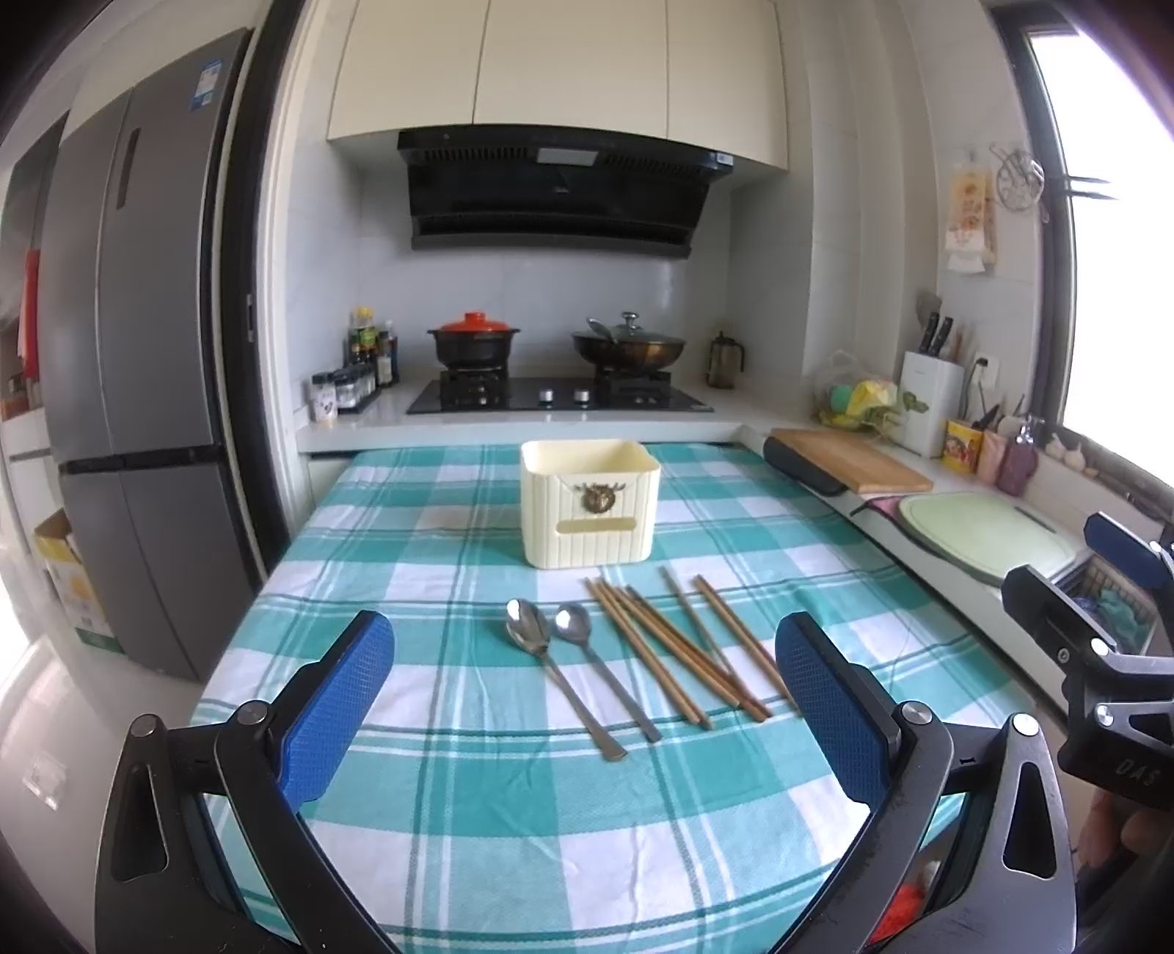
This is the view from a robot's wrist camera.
Question: Toward which side of the image, left or right, must the wooden board seen at column 845, row 455 move to be horizontally centred?
Answer: Left.

Question: Toward the wooden board seen at column 845, row 455: must the cream utensil box seen at column 588, row 494 shift left or right in the frame?
Answer: Right.

Question: With an aperture of 70 millimetres, is the gripper wide enough for the cream utensil box seen at column 588, row 494? Return a boolean.
Answer: False

